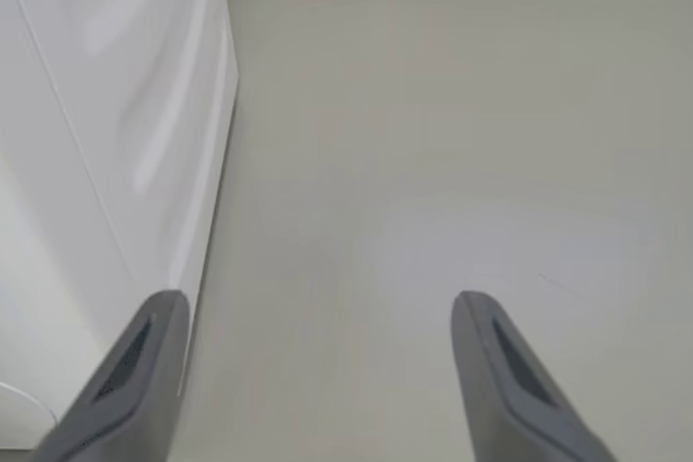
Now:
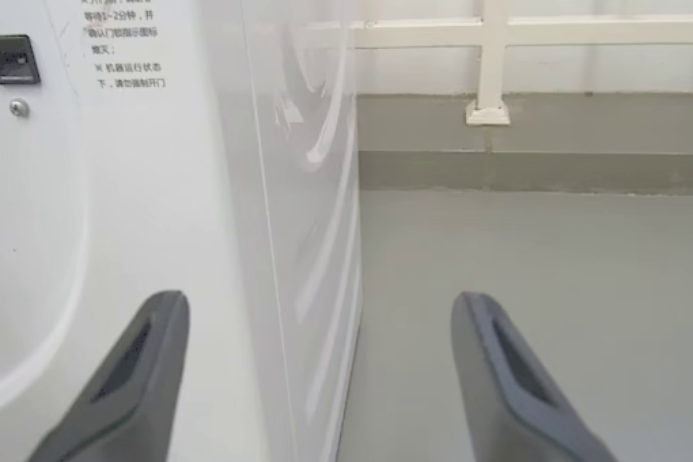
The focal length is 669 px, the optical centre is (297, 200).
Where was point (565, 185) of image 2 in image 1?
out of view
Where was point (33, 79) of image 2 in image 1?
out of view
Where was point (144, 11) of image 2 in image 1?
out of view
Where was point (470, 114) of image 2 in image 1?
out of view
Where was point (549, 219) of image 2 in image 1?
out of view
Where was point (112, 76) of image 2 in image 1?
out of view
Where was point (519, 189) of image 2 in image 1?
out of view
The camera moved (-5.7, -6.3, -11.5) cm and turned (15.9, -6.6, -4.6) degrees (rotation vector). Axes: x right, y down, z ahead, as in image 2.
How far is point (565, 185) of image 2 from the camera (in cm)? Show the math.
Same point in image 1: out of view, so can't triangulate
Depth ≈ 102.5 cm
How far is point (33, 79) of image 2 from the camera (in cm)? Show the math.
Same point in image 1: out of view, so can't triangulate
Depth ≈ 29.3 cm
